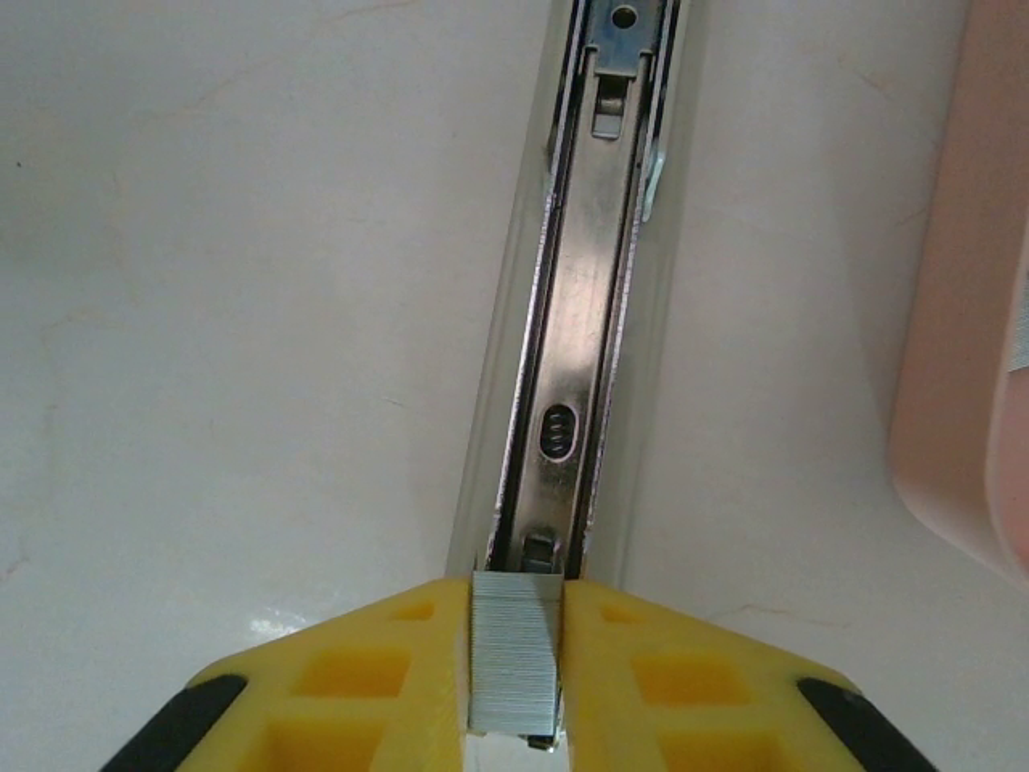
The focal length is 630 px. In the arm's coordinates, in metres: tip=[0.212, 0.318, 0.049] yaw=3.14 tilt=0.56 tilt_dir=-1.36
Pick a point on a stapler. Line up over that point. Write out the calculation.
Stapler: at (587, 322)
Going straight down, the gripper lands at: (520, 612)
Offset right in the image: about 0.010 m
Offset up in the image: about 0.045 m
Image right, in the arm's axes = (cos(yaw), sin(yaw)) = (cos(3.14), sin(3.14)) = (-1.000, 0.002)
Image up, in the arm's axes = (-sin(yaw), cos(yaw)) = (-0.002, -1.000)
Move = offset right * image right + offset up * image up = 0.010 * (-1.000, 0.002) + 0.045 * (-0.002, -1.000) = (-0.010, -0.045) m
Goal = tip + move = (0.212, 0.318) + (-0.010, -0.045) = (0.202, 0.273) m
Distance to move = sqrt((-0.010)^2 + (-0.045)^2) = 0.046 m
Lined up before moving (within 0.02 m)? 0.046 >= 0.02, so no
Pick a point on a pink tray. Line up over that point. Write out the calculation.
Pink tray: at (965, 322)
Going straight down, the gripper lands at: (520, 612)
Offset right in the image: about 0.067 m
Offset up in the image: about 0.043 m
Image right, in the arm's axes = (cos(yaw), sin(yaw)) = (cos(3.14), sin(3.14)) = (-1.000, 0.002)
Image up, in the arm's axes = (-sin(yaw), cos(yaw)) = (-0.002, -1.000)
Move = offset right * image right + offset up * image up = 0.067 * (-1.000, 0.002) + 0.043 * (-0.002, -1.000) = (-0.067, -0.043) m
Goal = tip + move = (0.212, 0.318) + (-0.067, -0.043) = (0.145, 0.275) m
Distance to move = sqrt((-0.067)^2 + (-0.043)^2) = 0.080 m
Lined up before moving (within 0.02 m)? 0.080 >= 0.02, so no
